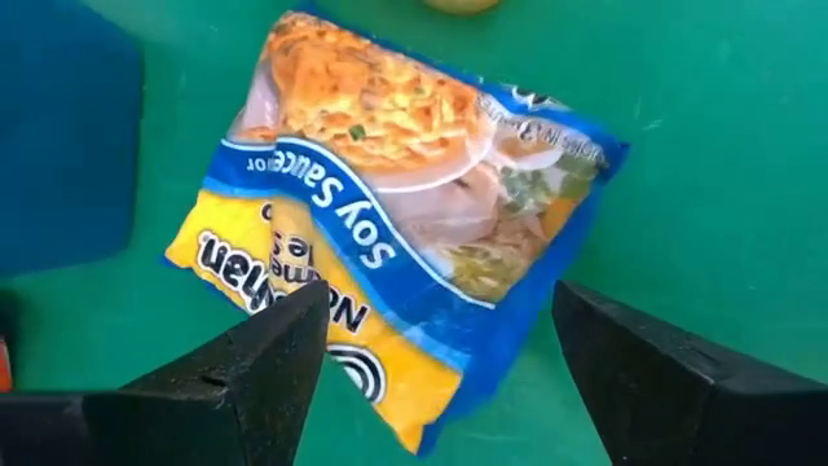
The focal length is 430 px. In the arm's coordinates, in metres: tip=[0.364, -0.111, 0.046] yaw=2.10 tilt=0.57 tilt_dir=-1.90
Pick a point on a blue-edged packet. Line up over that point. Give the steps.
Blue-edged packet: pixel (387, 221)
Where the gripper would land: (467, 298)
Gap right in the image ≈ -0.020 m
Gap up in the image ≈ 0.022 m
Image right, in the arm's axes = (cos(yaw), sin(yaw)) = (cos(2.10), sin(2.10)) = (-0.505, 0.863)
Image up, in the arm's axes = (-sin(yaw), cos(yaw)) = (-0.863, -0.505)
Move = gap right * image right + gap up * image up = -0.020 * (-0.505, 0.863) + 0.022 * (-0.863, -0.505) = (-0.009, -0.028) m
Target = tip + move = (0.364, -0.111) + (-0.009, -0.028) = (0.355, -0.139) m
Distance to move = sqrt((-0.009)^2 + (-0.028)^2) = 0.029 m
Lined up before moving (within 0.02 m)? 0.029 >= 0.02, so no
